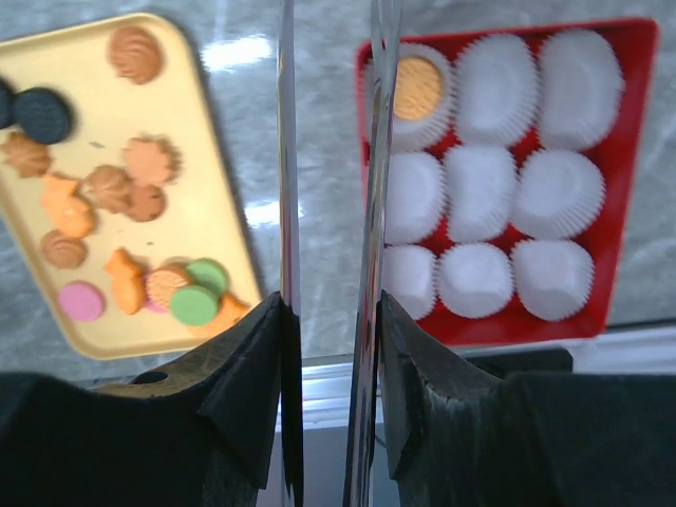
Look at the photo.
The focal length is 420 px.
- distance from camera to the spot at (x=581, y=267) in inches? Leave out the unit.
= 14.8
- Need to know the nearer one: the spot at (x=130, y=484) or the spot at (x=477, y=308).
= spot at (x=130, y=484)
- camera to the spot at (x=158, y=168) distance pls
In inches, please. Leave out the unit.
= 14.2
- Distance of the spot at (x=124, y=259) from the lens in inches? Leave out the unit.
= 15.9
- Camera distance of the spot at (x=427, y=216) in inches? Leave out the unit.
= 14.2
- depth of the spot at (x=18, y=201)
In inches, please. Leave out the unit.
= 15.5
